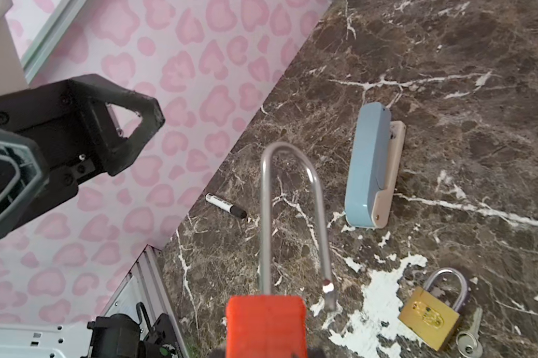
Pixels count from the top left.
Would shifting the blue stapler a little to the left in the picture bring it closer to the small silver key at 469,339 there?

no

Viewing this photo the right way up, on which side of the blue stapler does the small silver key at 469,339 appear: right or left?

right

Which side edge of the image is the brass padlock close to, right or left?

right

